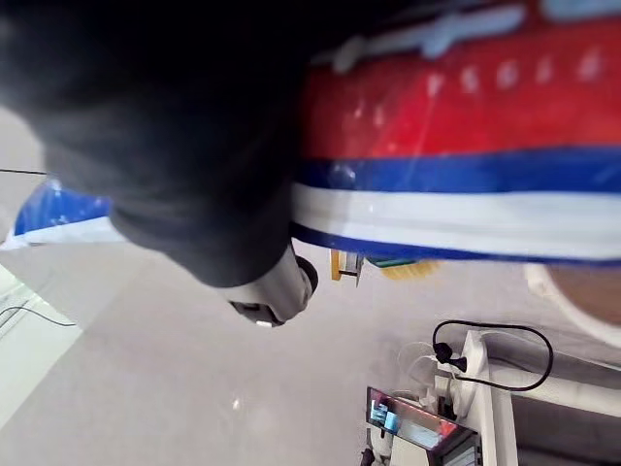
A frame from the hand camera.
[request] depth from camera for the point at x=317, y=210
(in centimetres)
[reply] 7.2 centimetres
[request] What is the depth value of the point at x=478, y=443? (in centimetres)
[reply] 60.9 centimetres
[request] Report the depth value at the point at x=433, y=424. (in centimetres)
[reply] 70.3 centimetres
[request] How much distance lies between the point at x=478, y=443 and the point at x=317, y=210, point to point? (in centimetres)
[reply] 77.3 centimetres
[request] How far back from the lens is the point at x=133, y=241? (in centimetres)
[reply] 6.5 centimetres
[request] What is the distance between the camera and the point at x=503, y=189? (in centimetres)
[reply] 5.3 centimetres
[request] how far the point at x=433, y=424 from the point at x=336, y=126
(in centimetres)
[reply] 84.3 centimetres
